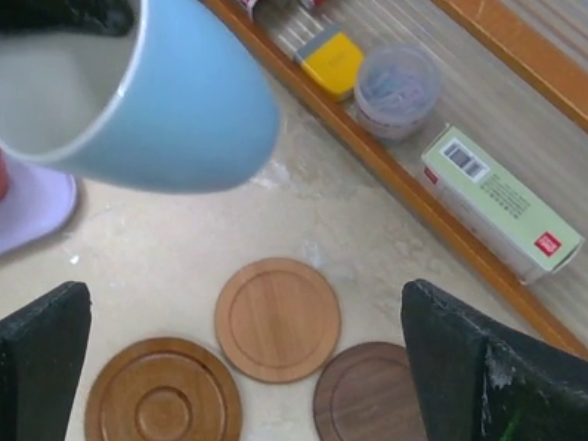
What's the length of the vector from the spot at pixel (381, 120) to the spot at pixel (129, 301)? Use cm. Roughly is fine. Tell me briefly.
Straight-line distance, the spot at pixel (381, 120) to the spot at pixel (129, 301): 23 cm.
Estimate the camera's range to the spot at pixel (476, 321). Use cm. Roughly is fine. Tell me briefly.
The camera is separated from the spot at pixel (476, 321) by 11 cm.
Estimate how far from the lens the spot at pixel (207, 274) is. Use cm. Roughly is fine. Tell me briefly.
The distance from the camera to the spot at pixel (207, 274) is 43 cm.
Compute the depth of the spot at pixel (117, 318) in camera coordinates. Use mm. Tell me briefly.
The z-distance from the camera to the spot at pixel (117, 318) is 420 mm.
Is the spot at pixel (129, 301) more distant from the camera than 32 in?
no
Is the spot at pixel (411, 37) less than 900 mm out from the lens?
yes
